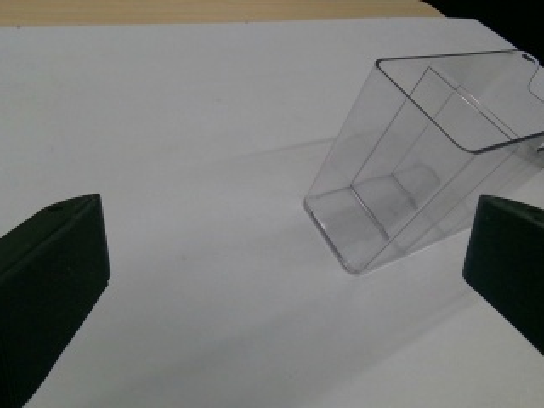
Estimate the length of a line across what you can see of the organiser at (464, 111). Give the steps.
Physical span: about 16.2 cm
Opposite edges: (312, 216), (540, 67)
Span in pixels = sqrt((540 - 312)^2 + (216 - 67)^2) = 272 px
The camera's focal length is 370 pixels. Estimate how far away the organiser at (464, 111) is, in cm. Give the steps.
Distance from the camera = focal length * physical span / span in pixels = 370 * 16.2 / 272 = 22.0 cm
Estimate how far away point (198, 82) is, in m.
0.289
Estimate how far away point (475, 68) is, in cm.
20.8
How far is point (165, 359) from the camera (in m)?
0.163
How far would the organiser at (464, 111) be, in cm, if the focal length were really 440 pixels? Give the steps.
Distance from the camera = focal length * physical span / span in pixels = 440 * 16.2 / 272 = 26.2 cm
